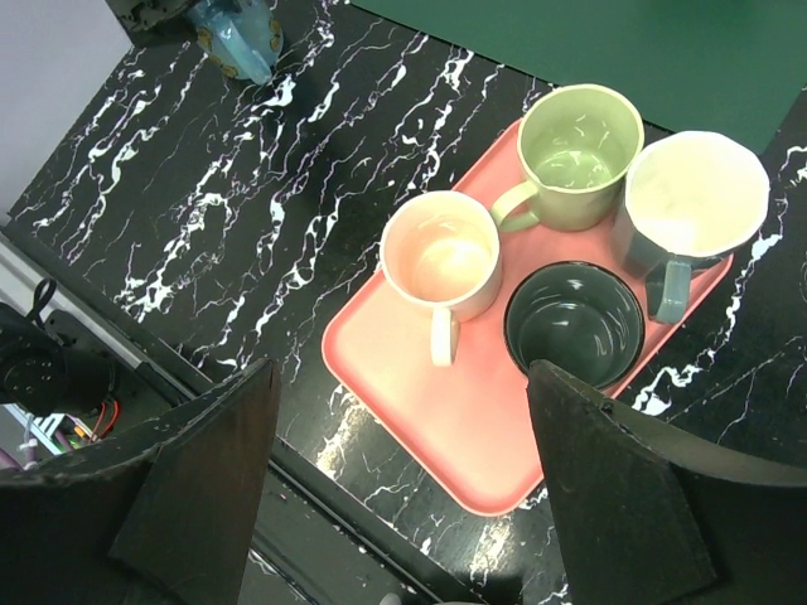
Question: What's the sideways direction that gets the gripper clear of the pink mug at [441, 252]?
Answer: Left.

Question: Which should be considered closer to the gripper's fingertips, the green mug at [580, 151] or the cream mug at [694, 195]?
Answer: The cream mug.

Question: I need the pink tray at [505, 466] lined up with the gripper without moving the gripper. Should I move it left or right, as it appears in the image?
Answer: Left.

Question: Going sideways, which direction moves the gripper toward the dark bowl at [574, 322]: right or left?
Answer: Right.

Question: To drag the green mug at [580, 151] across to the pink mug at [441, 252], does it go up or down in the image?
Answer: Down.

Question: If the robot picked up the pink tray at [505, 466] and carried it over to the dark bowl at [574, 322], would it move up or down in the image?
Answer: Up.

